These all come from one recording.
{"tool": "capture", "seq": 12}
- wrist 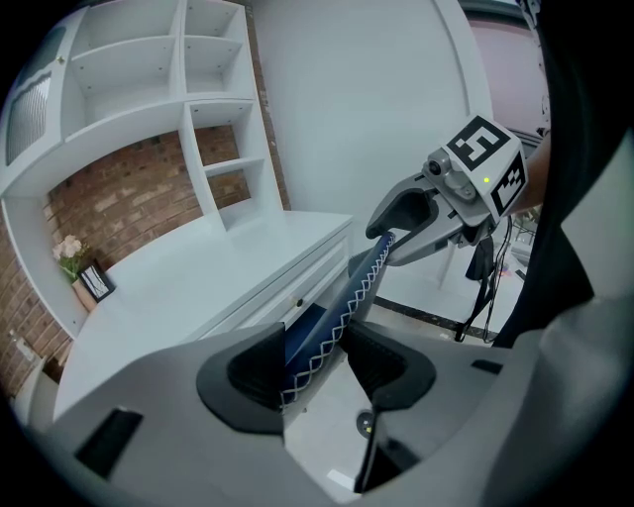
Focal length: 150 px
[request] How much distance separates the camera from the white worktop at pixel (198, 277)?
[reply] About 29.7 cm.
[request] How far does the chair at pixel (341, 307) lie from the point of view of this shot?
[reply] About 9.9 cm.
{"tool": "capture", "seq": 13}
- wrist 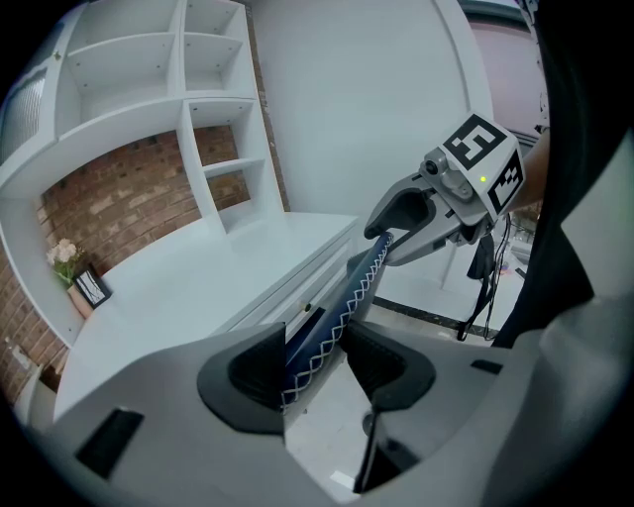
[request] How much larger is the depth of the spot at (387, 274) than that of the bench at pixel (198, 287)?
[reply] About 57.7 cm.
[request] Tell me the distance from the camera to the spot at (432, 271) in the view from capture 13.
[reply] About 65.9 cm.
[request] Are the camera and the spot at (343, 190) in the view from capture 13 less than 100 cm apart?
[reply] Yes.
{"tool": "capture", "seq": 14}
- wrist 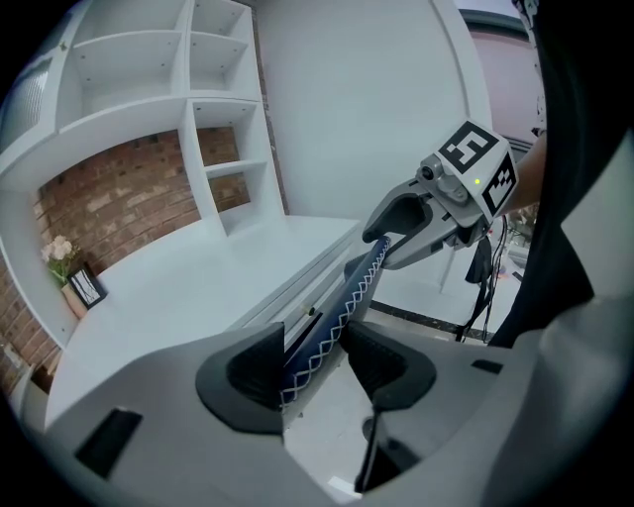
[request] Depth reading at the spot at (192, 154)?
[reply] About 36.1 cm.
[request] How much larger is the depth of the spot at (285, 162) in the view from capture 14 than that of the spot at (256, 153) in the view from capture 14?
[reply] About 33.8 cm.
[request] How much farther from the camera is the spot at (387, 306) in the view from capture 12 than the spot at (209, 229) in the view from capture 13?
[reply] 39.5 cm.
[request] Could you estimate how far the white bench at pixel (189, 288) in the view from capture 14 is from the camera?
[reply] About 26.5 cm.
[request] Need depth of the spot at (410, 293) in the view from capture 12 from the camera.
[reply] About 79.5 cm.
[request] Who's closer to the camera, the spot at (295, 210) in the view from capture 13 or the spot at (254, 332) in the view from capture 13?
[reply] The spot at (254, 332) in the view from capture 13.
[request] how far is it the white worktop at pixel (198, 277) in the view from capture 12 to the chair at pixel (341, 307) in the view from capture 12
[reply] About 35.4 cm.
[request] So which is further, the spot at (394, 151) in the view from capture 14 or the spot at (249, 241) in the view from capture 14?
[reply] The spot at (394, 151) in the view from capture 14.
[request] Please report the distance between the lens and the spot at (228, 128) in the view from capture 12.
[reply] About 61.6 cm.
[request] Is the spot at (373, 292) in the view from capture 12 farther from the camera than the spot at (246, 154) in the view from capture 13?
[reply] No.
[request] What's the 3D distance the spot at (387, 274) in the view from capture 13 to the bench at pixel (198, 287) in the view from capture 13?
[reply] About 89.7 cm.
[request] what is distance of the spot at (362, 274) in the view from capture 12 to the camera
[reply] About 11.4 cm.
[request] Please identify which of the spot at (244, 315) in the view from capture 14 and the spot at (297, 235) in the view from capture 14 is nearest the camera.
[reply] The spot at (244, 315) in the view from capture 14.
